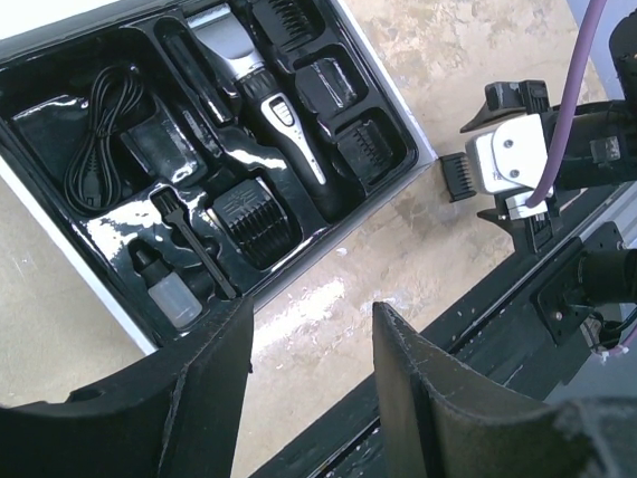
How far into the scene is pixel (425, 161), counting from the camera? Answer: 37.2 centimeters
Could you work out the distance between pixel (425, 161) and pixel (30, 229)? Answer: 29.8 centimeters
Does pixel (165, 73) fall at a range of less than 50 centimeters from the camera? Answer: Yes
